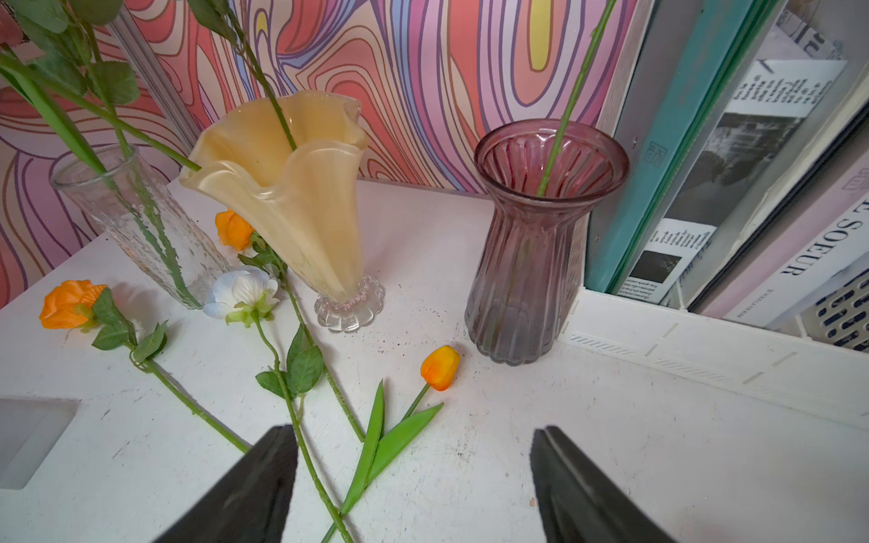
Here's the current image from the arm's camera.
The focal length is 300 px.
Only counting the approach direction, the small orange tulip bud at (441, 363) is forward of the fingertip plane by 7.3 inches.
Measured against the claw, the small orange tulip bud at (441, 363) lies right.
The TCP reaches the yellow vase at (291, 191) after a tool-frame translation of 3.7 inches to the left, 1.5 inches up and 6.0 inches forward.
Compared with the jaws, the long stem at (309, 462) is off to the left.
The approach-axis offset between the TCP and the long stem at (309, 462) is 4.8 inches.
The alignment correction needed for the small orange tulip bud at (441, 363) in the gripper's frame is 0.8 inches to the right and 5.4 inches down.
